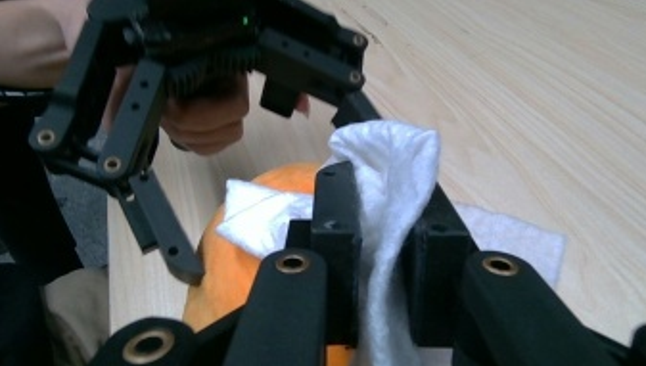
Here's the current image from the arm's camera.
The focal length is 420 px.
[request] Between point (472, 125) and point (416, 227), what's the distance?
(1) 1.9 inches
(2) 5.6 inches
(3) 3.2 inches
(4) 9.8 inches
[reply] (4)
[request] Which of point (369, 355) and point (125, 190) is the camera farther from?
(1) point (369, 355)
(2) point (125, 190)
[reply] (2)
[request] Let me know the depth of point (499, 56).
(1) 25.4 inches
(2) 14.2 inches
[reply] (2)
